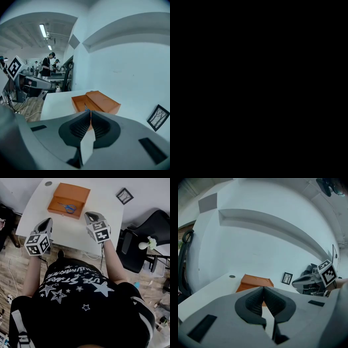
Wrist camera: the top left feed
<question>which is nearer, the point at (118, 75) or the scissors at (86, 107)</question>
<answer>the scissors at (86, 107)</answer>
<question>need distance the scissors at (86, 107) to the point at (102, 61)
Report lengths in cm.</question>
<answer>58 centimetres</answer>
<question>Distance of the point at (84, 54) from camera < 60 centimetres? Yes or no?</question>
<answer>no</answer>
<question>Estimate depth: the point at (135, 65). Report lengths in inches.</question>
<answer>11 inches</answer>
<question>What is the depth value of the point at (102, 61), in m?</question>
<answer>0.59 metres</answer>
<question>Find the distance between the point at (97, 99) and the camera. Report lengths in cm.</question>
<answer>35 centimetres</answer>
